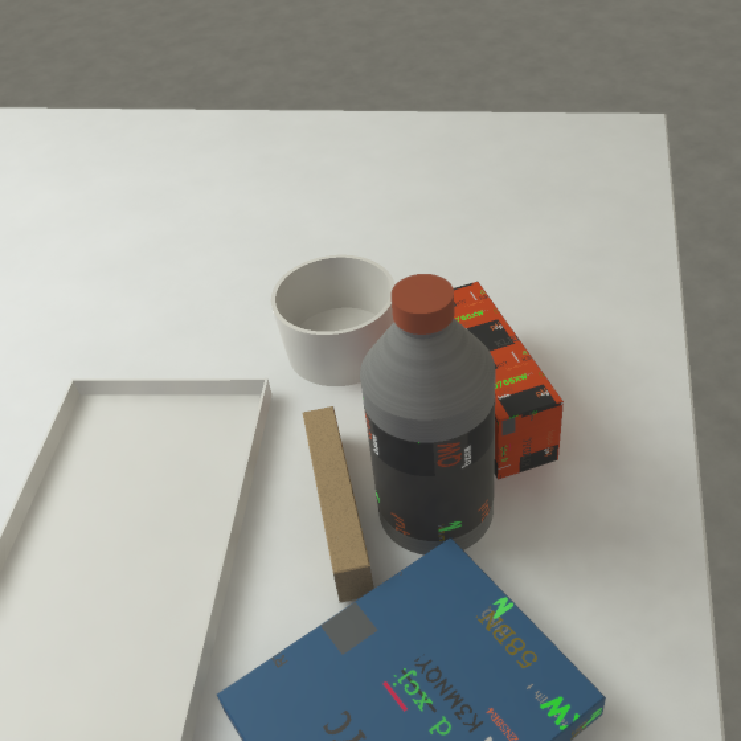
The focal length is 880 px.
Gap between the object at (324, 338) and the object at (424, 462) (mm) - 82 millimetres
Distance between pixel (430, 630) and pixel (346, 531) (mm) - 73 millimetres
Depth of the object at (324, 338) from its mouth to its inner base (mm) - 45 millimetres
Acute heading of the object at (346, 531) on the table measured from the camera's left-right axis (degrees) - 79 degrees
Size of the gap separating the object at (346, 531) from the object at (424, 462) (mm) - 13 millimetres
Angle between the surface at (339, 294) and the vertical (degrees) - 5 degrees
